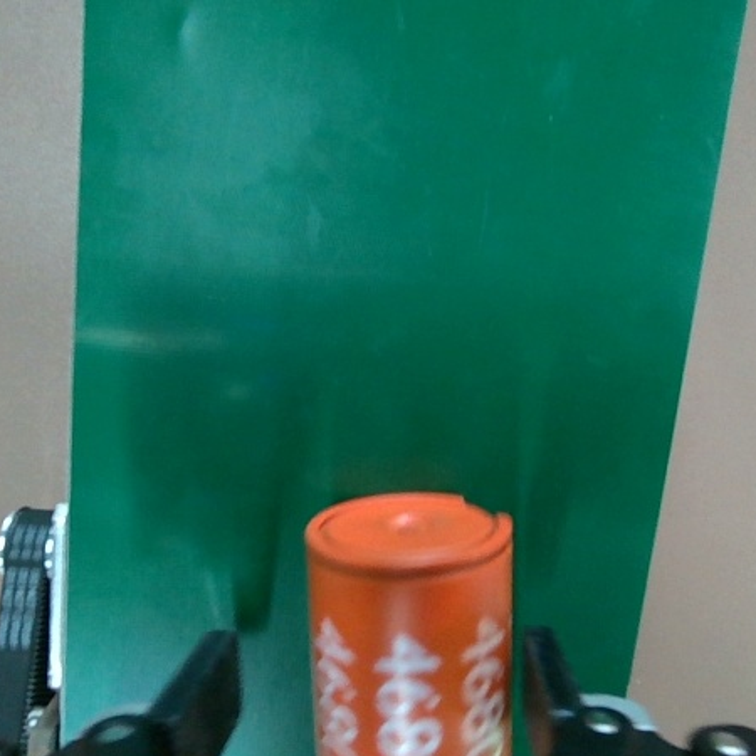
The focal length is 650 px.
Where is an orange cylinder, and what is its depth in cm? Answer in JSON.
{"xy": [410, 647], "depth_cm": 12.8}
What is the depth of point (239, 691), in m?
0.157
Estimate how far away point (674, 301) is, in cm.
16.2
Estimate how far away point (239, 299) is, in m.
0.149
